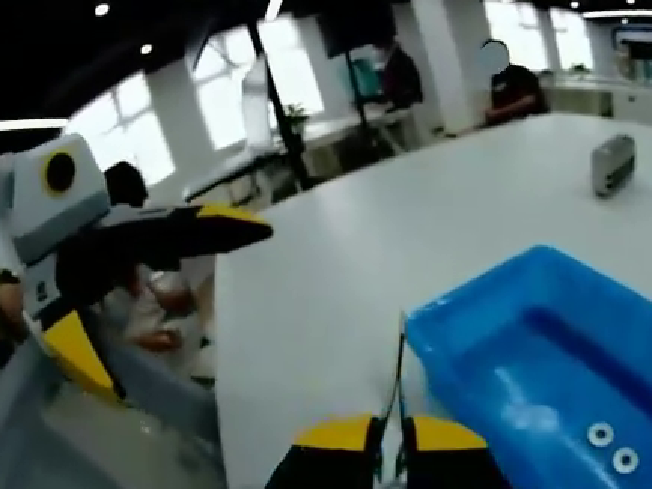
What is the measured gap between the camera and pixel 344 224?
1.591 ft

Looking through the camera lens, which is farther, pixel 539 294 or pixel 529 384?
pixel 539 294

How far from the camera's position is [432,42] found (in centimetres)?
323.8

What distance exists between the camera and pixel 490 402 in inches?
6.15

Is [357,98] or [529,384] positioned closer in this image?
[529,384]

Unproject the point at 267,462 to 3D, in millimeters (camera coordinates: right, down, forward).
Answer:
(-46, 142, 174)

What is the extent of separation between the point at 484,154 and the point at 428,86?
4080 mm

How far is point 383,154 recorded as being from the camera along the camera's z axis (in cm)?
236.1

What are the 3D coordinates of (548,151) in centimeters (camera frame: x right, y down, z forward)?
(44.3, -20.1, 51.7)

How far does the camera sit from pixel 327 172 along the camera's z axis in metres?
2.857

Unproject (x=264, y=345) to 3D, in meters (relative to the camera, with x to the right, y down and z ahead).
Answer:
(-0.061, 0.094, 0.290)

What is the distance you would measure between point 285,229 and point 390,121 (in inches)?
71.10

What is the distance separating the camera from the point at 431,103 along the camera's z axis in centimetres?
403.8

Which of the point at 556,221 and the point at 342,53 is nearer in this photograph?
the point at 556,221

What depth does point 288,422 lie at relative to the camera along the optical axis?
20.2 centimetres

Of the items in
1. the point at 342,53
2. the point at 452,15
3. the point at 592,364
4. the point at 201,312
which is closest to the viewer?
the point at 592,364

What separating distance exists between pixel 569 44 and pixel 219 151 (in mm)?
6217

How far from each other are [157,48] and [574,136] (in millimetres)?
4622

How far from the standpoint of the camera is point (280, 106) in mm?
862

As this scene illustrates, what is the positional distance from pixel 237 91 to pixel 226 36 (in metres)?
0.814

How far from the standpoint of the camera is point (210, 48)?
11.331 feet

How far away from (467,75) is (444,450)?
3.978 m

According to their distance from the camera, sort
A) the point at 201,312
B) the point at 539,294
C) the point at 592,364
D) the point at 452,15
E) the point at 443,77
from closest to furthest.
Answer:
1. the point at 592,364
2. the point at 539,294
3. the point at 201,312
4. the point at 452,15
5. the point at 443,77
